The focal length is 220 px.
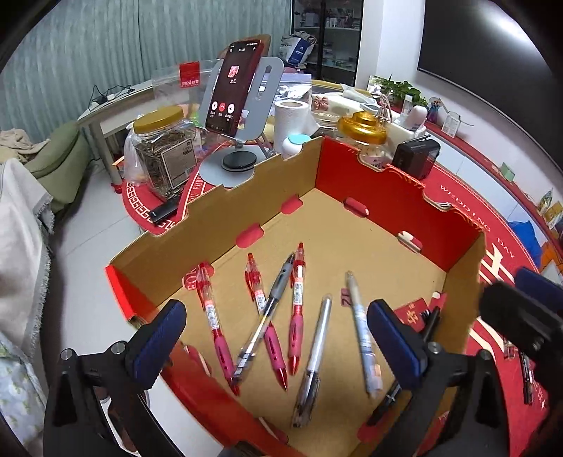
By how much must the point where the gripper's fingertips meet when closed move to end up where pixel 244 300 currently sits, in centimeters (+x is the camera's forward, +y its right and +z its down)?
(7.8, -3.2, 2.6)

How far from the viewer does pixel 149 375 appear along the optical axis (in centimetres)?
6.2

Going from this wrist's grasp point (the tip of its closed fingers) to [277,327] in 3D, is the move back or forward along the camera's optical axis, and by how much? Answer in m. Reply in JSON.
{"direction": "forward", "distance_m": 0.061}

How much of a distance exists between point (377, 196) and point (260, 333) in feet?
0.71

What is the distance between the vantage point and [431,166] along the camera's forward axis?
35.6cm

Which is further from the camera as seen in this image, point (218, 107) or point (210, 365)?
point (218, 107)

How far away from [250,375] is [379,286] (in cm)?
16.5

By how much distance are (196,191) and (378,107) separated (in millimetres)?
383

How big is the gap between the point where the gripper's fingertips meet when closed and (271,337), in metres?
0.07

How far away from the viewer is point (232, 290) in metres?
0.21

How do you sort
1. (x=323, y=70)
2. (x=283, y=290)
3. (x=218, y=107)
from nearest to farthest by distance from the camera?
(x=283, y=290)
(x=218, y=107)
(x=323, y=70)

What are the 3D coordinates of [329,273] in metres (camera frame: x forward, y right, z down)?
(0.231, 0.058, 0.037)

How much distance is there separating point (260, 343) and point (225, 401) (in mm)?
65

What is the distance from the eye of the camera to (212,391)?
0.413 feet

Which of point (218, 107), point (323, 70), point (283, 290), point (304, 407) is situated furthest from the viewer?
point (323, 70)

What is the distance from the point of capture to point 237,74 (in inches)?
9.63

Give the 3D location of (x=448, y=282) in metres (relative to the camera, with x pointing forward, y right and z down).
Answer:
(0.205, 0.218, 0.053)

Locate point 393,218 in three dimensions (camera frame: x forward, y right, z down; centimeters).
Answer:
(25.5, 15.6, -2.8)

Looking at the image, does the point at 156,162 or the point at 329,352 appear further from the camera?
the point at 156,162

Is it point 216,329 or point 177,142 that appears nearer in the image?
point 216,329

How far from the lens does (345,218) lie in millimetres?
285

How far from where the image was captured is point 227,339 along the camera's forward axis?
183mm

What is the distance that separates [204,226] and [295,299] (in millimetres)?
110

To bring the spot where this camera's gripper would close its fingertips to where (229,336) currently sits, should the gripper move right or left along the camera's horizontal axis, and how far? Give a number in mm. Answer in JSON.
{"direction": "left", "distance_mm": 43}

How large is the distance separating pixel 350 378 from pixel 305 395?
0.05m

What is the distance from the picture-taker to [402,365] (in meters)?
0.07

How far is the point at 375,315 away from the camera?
9.6 centimetres
